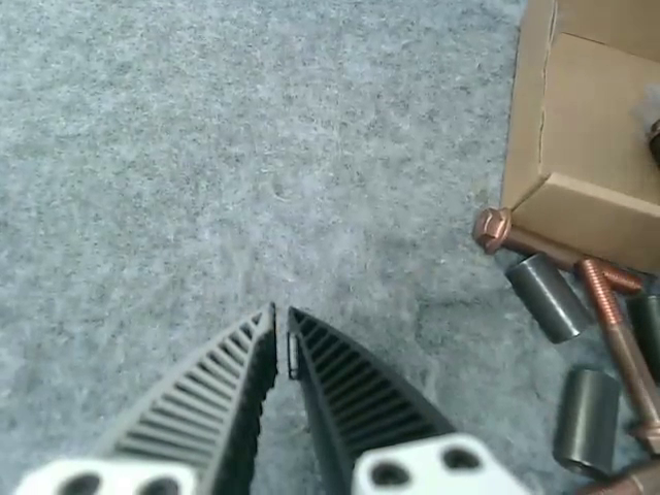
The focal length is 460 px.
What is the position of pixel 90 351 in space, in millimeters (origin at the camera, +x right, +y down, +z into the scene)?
(-82, 34, 161)

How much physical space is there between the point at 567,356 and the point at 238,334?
0.14m

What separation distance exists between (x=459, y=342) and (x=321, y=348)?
8.3cm

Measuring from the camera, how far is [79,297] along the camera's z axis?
0.17 meters

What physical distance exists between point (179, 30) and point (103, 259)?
0.414ft

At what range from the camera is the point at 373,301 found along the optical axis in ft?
0.60

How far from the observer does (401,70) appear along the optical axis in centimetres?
24.6

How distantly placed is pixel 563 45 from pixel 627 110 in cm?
5.4

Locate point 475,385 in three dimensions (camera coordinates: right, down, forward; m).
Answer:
(0.055, 0.050, 0.173)

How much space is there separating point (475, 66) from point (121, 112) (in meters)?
0.18

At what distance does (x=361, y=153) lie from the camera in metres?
0.21

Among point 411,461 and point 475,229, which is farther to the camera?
point 475,229

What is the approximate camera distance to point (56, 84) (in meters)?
0.20

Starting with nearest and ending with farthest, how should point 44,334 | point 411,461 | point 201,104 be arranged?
1. point 411,461
2. point 44,334
3. point 201,104

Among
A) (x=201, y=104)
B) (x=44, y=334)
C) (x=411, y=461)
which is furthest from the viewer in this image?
(x=201, y=104)

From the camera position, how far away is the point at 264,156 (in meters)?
0.20

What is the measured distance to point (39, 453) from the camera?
14.6 cm

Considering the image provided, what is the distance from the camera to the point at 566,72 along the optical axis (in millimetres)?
265

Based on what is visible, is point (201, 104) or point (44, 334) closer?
point (44, 334)

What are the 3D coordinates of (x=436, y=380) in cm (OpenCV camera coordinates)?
(4.0, 4.7, 17.2)

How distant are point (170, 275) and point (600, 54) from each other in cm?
27.1

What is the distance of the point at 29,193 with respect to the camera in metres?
0.18
